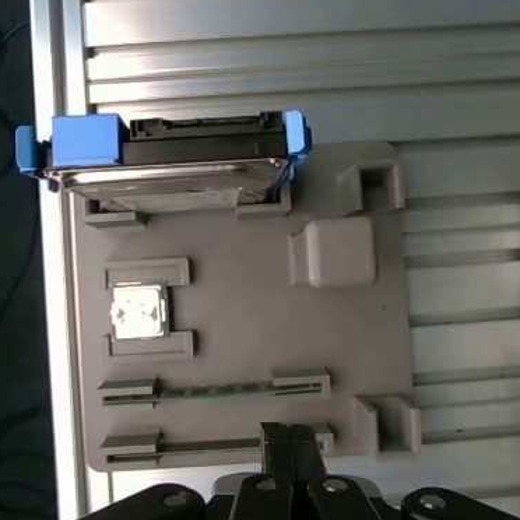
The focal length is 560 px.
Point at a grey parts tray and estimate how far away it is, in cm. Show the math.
Position in the image: (228, 322)
Edge pixels: (78, 321), (406, 296)
Size in pixels = √((406 − 78)² + (321 − 296)²) = 329 px
Real size ≈ 21.7 cm
Distance from the camera = focal length × real size / size in pixels = 560 × 21.7 / 329 = 36.9 cm
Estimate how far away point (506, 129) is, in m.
0.379
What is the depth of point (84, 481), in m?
0.368
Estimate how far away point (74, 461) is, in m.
0.363
